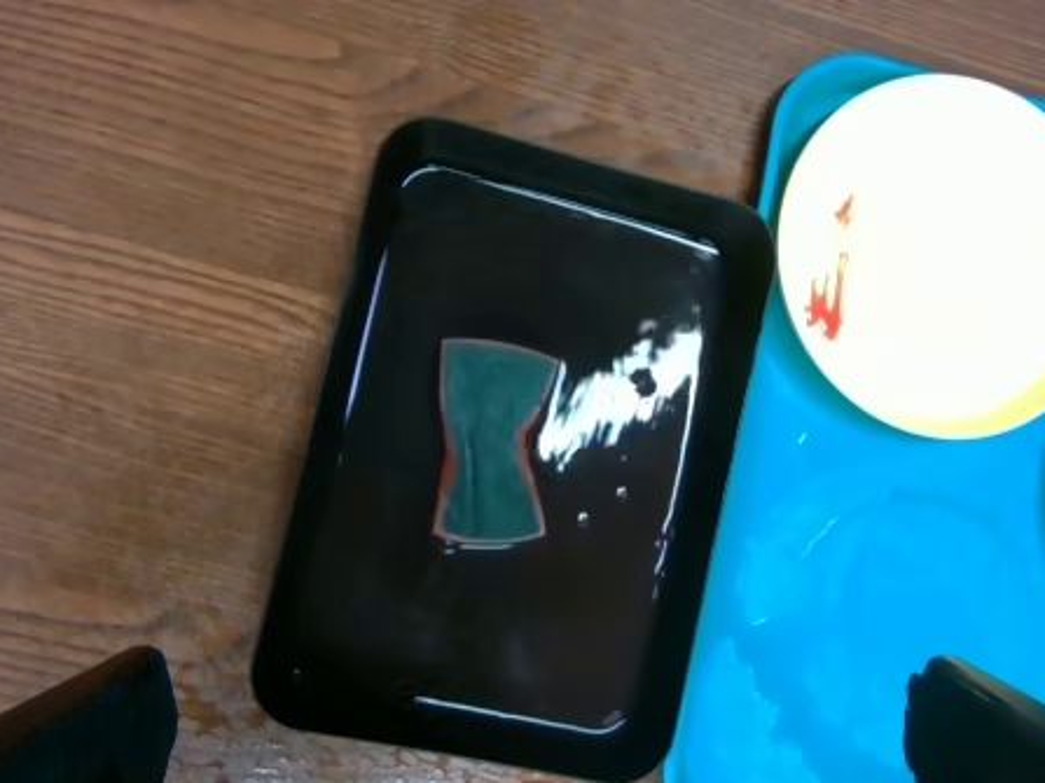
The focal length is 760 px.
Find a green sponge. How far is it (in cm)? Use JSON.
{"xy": [492, 445], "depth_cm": 36.9}
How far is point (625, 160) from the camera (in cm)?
38.6
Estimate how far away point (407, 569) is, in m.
0.362
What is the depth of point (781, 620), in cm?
38.8
